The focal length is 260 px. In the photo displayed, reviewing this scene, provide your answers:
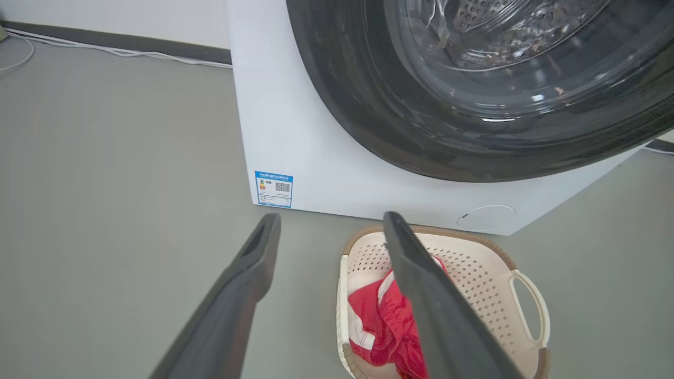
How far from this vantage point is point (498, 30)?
294 mm

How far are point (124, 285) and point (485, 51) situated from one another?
2.124ft

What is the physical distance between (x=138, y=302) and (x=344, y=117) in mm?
449

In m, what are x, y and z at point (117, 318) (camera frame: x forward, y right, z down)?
(0.400, -0.345, 0.219)

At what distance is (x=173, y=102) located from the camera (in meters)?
0.717

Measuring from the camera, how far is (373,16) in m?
0.248

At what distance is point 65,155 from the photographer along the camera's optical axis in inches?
22.07

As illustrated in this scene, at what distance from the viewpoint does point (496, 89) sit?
0.324 metres

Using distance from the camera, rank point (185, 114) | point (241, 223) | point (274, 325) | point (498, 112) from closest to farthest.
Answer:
point (498, 112) < point (274, 325) < point (241, 223) < point (185, 114)

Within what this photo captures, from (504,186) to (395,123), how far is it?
25.9 cm

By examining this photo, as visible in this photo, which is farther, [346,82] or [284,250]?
[284,250]

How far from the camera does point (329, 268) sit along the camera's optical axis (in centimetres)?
50.2

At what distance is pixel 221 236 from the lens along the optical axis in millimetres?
510

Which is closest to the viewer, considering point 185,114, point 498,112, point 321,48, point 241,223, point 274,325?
point 321,48

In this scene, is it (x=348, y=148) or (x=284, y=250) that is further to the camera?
(x=284, y=250)

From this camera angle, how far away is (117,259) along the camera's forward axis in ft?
1.488

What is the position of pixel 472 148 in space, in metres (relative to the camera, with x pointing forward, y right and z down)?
(0.350, 0.190, -0.045)

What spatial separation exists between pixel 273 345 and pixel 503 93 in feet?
1.634

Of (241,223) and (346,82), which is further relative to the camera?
(241,223)

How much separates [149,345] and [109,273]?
0.149m

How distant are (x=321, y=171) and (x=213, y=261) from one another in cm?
26.3

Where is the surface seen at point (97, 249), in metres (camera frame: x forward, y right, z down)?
(0.456, -0.429, 0.122)

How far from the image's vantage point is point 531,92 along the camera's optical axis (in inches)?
12.64
